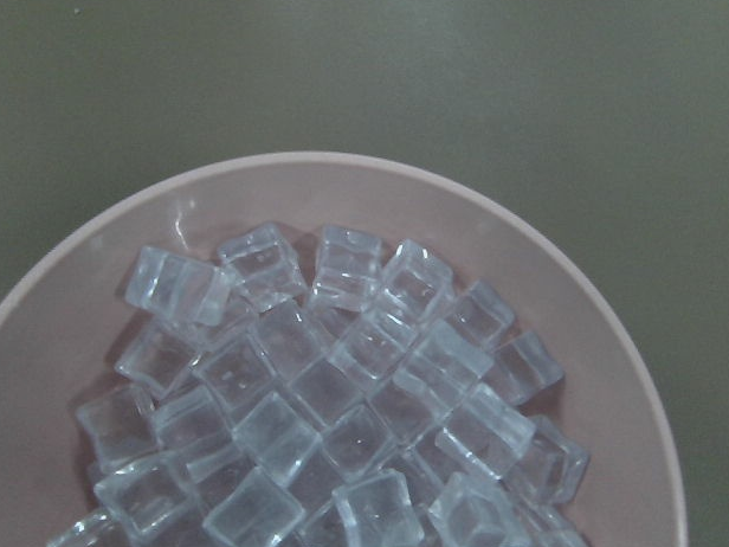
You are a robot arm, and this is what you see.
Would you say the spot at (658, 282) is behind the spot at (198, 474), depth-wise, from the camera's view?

yes

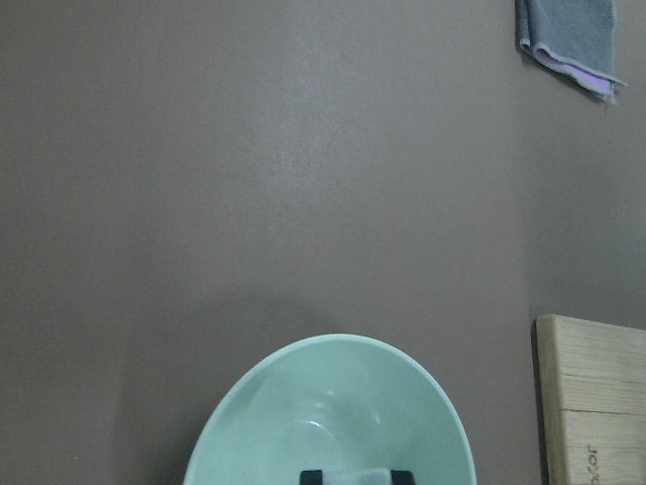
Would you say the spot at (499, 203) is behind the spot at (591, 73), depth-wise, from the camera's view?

no

